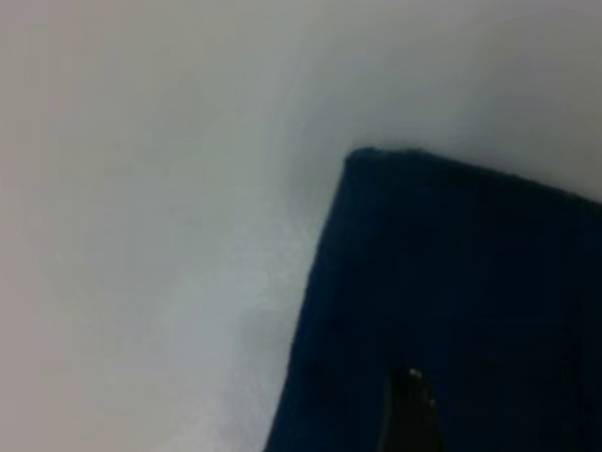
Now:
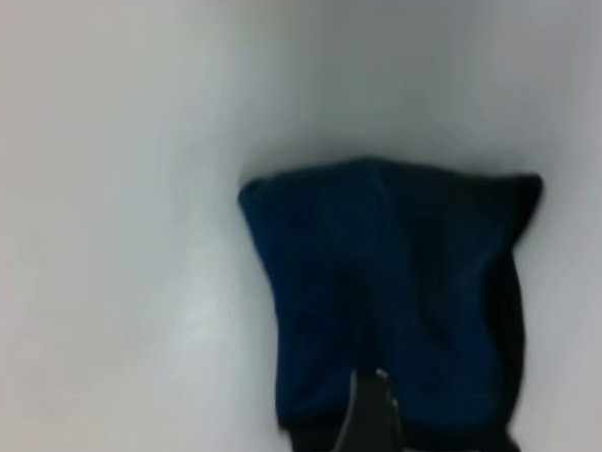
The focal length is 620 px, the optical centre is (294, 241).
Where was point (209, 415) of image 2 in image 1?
out of view
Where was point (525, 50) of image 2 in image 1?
out of view
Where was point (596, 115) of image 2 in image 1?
out of view
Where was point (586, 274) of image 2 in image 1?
out of view
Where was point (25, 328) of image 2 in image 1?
[62, 310]
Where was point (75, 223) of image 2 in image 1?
[161, 178]
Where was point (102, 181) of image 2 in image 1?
[208, 129]
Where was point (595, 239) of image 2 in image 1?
out of view
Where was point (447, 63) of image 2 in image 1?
out of view
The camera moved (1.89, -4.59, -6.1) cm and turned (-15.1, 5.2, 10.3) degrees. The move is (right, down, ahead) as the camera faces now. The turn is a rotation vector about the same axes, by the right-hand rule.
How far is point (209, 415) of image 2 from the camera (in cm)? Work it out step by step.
In image 1: out of view, so can't triangulate
Estimated depth ≈ 25.6 cm
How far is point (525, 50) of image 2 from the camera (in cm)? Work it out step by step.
In image 1: out of view, so can't triangulate
Estimated depth ≈ 21.1 cm
